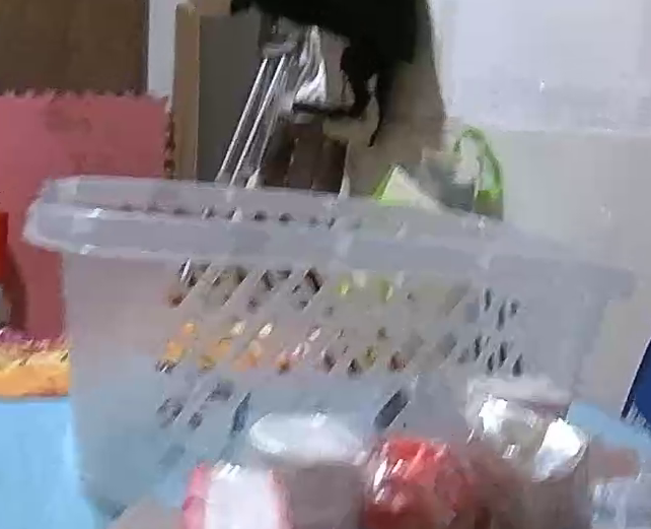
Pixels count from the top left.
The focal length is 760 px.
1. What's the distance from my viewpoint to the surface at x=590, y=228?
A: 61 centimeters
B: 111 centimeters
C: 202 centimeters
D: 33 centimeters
B
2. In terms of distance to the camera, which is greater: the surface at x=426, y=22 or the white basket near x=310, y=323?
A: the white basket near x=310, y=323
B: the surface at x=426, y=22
B
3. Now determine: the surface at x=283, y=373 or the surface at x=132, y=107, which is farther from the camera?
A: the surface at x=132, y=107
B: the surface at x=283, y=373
A
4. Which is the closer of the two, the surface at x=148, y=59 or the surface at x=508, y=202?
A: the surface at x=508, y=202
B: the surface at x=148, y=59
A
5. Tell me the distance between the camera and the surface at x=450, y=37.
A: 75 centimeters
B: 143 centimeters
B
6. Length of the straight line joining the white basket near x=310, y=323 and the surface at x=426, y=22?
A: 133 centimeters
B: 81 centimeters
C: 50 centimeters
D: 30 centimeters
A
